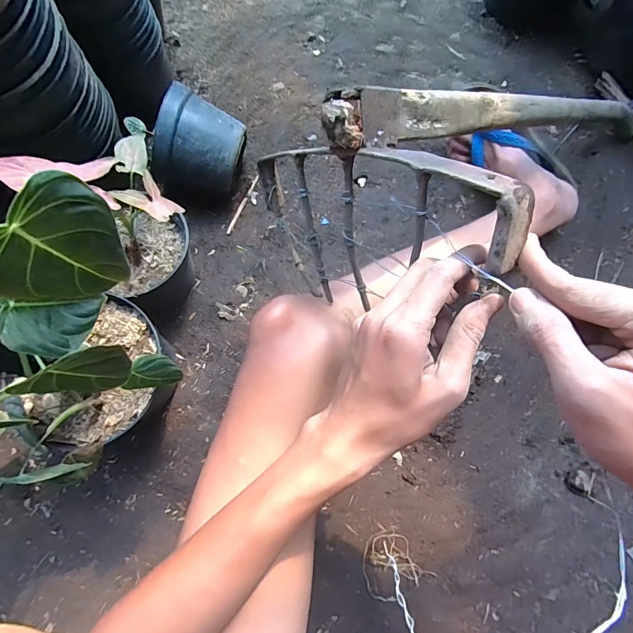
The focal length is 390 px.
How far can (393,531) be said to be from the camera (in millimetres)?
512

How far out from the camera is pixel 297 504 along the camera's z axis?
9.57 inches

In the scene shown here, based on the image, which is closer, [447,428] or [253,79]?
[447,428]

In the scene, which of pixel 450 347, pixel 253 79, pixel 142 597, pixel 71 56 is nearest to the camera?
pixel 450 347

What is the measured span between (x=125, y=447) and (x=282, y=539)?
36.1cm

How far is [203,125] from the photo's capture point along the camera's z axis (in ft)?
1.769

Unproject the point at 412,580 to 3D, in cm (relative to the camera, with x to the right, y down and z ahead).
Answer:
(12.2, 33.7, 49.4)

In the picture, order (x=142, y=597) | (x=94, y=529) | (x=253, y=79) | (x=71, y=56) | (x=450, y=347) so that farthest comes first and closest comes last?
(x=253, y=79) → (x=94, y=529) → (x=71, y=56) → (x=142, y=597) → (x=450, y=347)

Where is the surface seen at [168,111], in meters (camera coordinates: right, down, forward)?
(-0.201, -0.279, 0.526)

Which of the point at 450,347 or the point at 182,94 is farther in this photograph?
the point at 182,94

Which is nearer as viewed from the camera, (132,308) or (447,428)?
(132,308)

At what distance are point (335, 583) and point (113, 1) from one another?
0.803 meters

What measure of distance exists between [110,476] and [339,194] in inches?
20.99

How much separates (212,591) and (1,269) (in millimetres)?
230

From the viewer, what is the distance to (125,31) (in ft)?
1.738

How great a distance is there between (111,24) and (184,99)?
0.120 metres

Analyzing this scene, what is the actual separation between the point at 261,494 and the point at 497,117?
39.1cm

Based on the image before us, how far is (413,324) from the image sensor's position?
215mm

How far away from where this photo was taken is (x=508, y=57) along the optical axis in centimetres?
73.6

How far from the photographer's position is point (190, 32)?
2.414 ft

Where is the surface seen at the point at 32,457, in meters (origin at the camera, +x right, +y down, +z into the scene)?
(-0.380, 0.189, 0.518)

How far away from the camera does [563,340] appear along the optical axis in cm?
18.6

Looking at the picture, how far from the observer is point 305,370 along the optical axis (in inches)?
13.78
